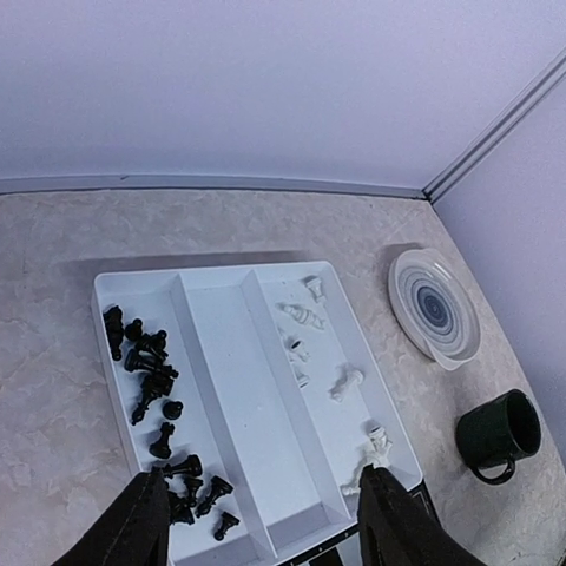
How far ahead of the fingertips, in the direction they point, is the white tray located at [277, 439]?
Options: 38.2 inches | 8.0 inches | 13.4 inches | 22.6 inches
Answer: 8.0 inches
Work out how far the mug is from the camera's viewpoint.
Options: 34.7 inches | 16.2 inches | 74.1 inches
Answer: 16.2 inches
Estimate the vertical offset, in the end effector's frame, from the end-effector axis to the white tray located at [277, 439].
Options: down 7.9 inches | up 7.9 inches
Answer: down 7.9 inches
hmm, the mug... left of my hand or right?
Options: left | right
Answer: right
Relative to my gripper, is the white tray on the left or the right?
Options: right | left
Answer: right
